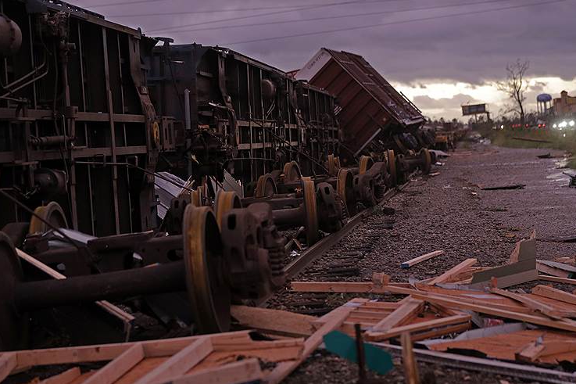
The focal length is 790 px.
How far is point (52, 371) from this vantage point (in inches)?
199

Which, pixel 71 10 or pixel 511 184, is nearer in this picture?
pixel 71 10

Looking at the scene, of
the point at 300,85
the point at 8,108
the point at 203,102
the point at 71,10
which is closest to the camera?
the point at 8,108

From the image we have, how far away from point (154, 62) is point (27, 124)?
543cm

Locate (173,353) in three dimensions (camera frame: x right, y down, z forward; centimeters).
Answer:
(-68, 96, 469)

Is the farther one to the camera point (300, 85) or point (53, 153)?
point (300, 85)

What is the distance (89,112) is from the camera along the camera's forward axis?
8.83 meters

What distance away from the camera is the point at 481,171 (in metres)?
30.1

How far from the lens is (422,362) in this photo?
474cm

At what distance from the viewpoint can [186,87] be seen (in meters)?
12.3

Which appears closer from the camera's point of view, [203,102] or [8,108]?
[8,108]

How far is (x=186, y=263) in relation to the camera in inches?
189

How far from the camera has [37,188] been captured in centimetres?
733

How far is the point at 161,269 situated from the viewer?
5.14m

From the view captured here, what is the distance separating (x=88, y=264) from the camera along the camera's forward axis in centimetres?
584

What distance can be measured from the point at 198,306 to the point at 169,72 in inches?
319

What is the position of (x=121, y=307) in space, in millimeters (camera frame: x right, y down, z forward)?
(-1454, 1010, 6867)

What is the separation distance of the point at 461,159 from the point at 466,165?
6570mm

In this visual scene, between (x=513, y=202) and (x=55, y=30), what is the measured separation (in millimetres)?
11551

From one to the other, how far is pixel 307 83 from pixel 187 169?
11705mm

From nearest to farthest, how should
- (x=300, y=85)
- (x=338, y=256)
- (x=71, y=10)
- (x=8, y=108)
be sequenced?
(x=8, y=108) → (x=71, y=10) → (x=338, y=256) → (x=300, y=85)

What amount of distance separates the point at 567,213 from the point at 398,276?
6988mm

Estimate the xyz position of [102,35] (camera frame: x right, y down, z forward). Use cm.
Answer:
(-214, -181, 913)
